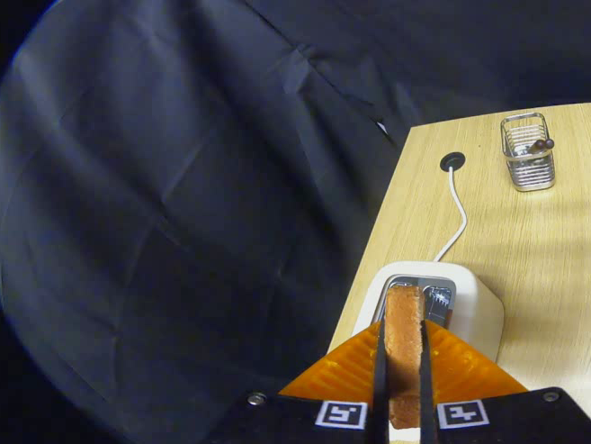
> Is the gap between the camera and the white toaster @ 482,309 smaller than 40 cm? Reply YES or NO.
YES
> Would you say the brown bread slice @ 404,348 lies more than 20 cm from where the camera is? Reply YES or NO.
NO
> What distance separates pixel 395,355 from the brown bread slice @ 404,348? (Unit: cm)
0.5 cm
> Let me know the depth of pixel 321,297. (Unit: cm)
88.0 cm
> Which is the more distant of pixel 532,400 and pixel 395,355?
Pixel 395,355
